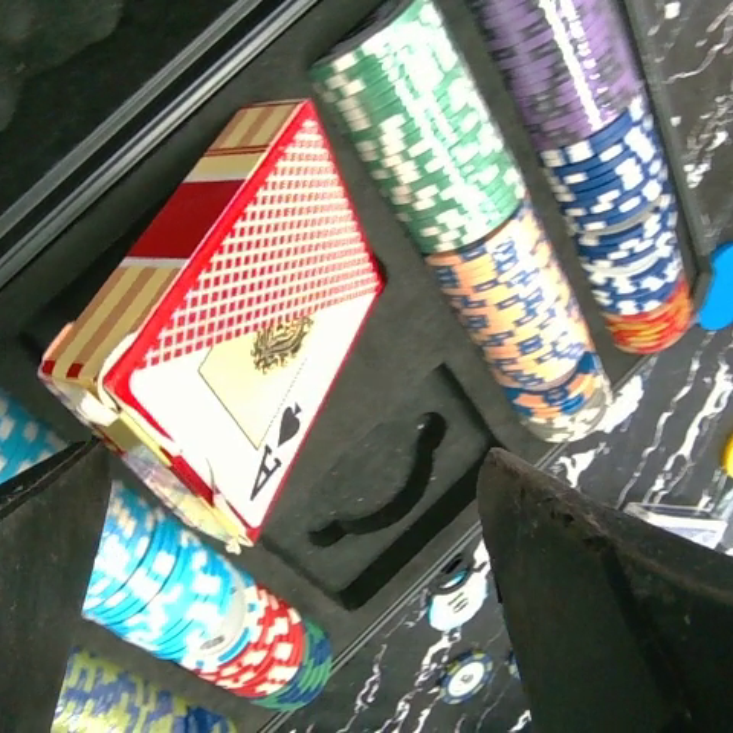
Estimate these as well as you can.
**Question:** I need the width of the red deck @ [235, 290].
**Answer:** 63 millimetres

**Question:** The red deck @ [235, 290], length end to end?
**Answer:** 90 millimetres

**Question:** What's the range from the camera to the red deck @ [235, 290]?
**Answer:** 150 millimetres

